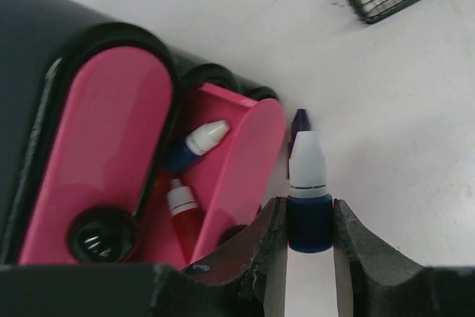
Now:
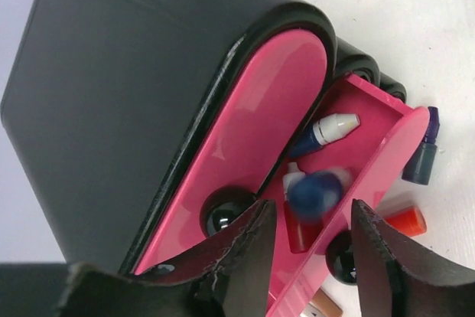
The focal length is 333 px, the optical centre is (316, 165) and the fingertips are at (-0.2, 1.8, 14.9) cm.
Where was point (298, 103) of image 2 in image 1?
[151, 117]
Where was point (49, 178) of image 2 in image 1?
out of view
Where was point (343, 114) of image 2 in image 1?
[211, 123]
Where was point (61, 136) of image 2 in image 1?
out of view
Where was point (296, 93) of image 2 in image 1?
[144, 108]
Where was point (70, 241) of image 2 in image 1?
out of view
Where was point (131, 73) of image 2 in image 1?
out of view
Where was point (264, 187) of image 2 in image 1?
[143, 206]
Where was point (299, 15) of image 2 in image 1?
[117, 34]
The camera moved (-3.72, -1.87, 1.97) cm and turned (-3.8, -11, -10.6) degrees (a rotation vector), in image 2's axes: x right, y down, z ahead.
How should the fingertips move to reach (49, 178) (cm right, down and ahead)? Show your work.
Same point in image 1: out of view, so can't triangulate
Depth: about 20.3 cm
Right of the camera: about -16.5 cm
Down from the camera: about 0.8 cm
Offset = (right, down, depth) - fingertips = (-16.5, 0.8, 20.3) - (-0.2, 1.8, 14.9) = (-16.3, -1.0, 5.4) cm
Between the fingers? no
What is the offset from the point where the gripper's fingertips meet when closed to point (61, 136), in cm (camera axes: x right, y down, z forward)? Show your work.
Same point in image 1: out of view, so can't triangulate
Depth: about 19.4 cm
Right of the camera: about -15.1 cm
Down from the camera: about -1.7 cm
Offset = (right, down, depth) - fingertips = (-15.1, -1.7, 19.4) - (-0.2, 1.8, 14.9) = (-14.9, -3.5, 4.5) cm
Between the fingers? no
